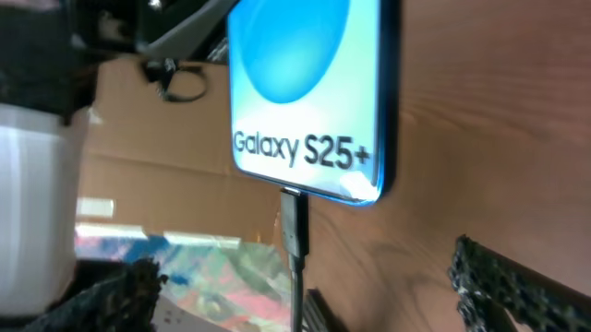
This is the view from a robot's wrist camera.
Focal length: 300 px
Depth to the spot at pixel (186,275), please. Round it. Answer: Maybe 100cm.
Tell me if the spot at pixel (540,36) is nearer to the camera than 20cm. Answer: no
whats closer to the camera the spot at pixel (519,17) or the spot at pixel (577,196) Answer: The spot at pixel (577,196) is closest.
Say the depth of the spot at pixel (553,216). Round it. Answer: Maybe 26cm.
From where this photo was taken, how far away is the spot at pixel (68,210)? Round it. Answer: 25cm or so.
